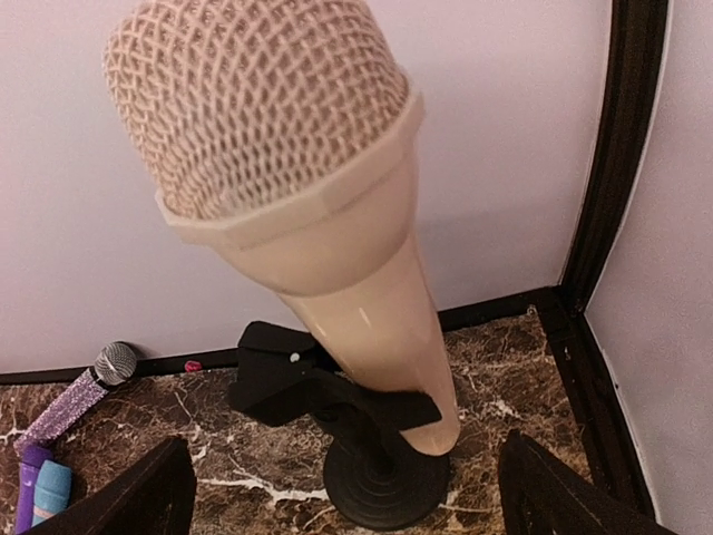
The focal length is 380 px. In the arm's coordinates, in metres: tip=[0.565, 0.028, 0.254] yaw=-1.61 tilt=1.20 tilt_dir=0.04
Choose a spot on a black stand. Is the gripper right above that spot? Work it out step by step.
Black stand: pixel (386, 479)
Going straight down, the gripper lands at: (406, 523)
Error right in the picture ≈ -0.016 m
Error up in the picture ≈ 0.038 m
Picture right, in the arm's axes = (cos(yaw), sin(yaw)) = (cos(-1.61), sin(-1.61)) = (-0.039, -0.999)
Picture up, in the arm's axes = (-sin(yaw), cos(yaw)) = (0.999, -0.039)
Move = error right × picture right + error up × picture up = -0.016 × (-0.039, -0.999) + 0.038 × (0.999, -0.039) = (0.039, 0.015) m
Goal = tip + move = (0.565, 0.028) + (0.039, 0.015) = (0.604, 0.043) m
Length of the move = √(0.039² + 0.015²) = 0.042 m
Lined up (within 0.02 m)? 0.042 ≥ 0.02, so no
